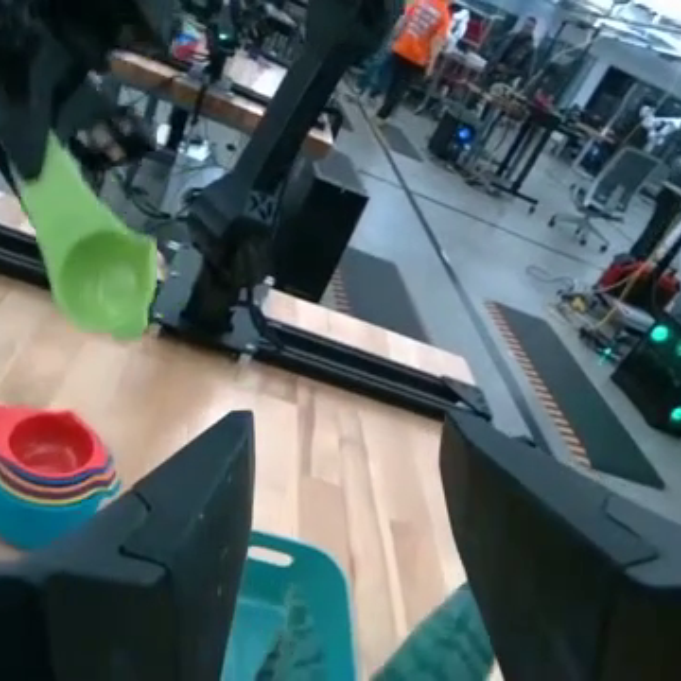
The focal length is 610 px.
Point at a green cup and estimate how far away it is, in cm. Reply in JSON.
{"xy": [101, 258], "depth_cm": 29.4}
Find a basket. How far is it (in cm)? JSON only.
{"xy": [286, 566], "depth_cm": 43.9}
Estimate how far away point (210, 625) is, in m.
0.074
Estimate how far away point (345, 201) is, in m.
2.334
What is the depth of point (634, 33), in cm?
497.1
